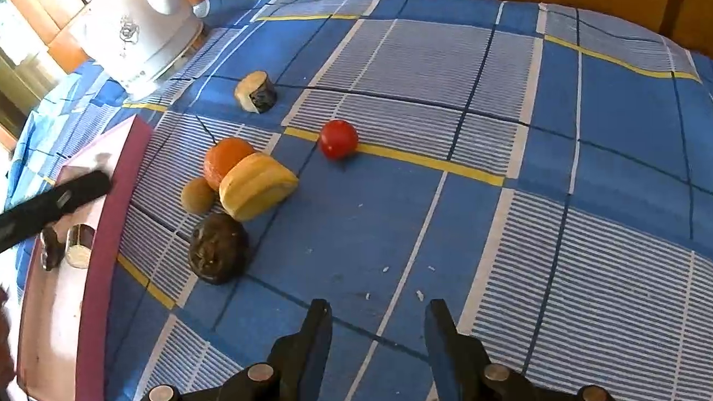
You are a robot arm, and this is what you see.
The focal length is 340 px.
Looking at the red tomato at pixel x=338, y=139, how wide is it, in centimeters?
2.6 cm wide.
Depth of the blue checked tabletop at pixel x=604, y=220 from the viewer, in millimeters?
Close to 163 mm.
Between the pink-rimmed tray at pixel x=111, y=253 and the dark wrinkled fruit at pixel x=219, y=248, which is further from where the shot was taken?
The pink-rimmed tray, by depth.
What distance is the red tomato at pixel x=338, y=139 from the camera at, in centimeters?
Depth: 20.9 cm.
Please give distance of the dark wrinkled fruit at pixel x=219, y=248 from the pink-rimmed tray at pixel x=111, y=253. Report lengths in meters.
Best guess: 0.140 m.
